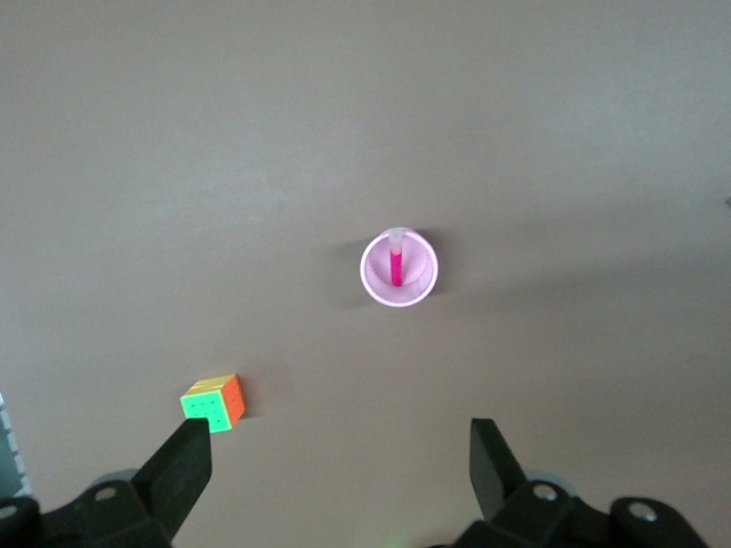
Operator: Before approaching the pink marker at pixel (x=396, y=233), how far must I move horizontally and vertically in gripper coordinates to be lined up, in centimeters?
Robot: 4.2 cm right / 8.4 cm up.
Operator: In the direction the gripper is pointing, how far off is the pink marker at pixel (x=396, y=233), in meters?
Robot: 0.352 m.
